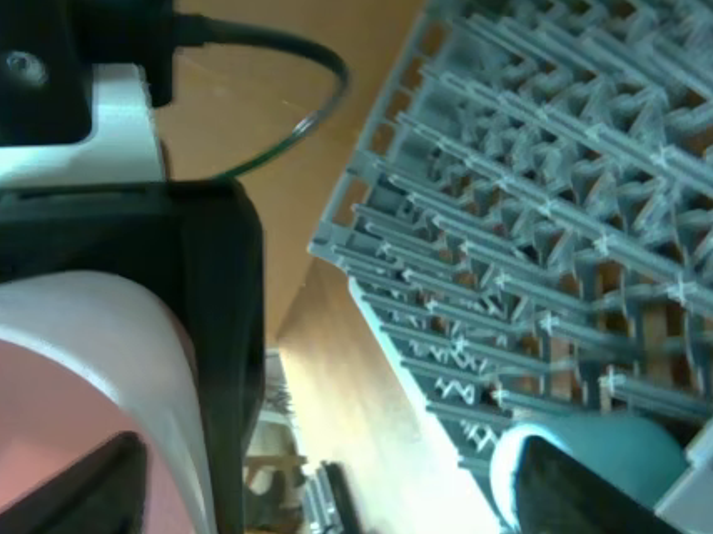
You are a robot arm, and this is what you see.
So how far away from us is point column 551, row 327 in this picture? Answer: 391 millimeters.
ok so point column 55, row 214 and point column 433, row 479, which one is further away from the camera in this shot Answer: Point column 433, row 479.
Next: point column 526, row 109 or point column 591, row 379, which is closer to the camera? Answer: Point column 591, row 379.
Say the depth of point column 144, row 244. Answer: 136 millimeters.
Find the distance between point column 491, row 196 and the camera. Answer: 531 millimeters.
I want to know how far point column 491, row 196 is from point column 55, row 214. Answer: 452 millimeters.
